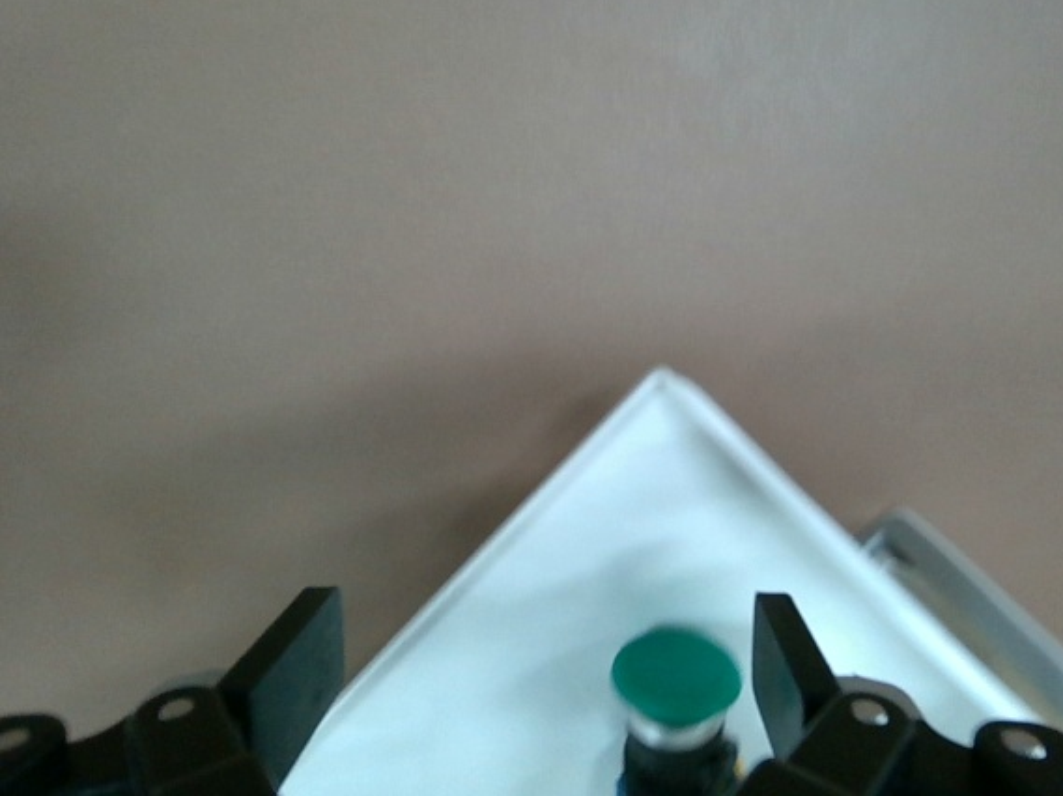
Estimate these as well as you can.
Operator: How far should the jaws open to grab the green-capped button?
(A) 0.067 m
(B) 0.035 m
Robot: B
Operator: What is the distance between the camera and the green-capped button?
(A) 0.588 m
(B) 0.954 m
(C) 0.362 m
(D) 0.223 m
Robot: D
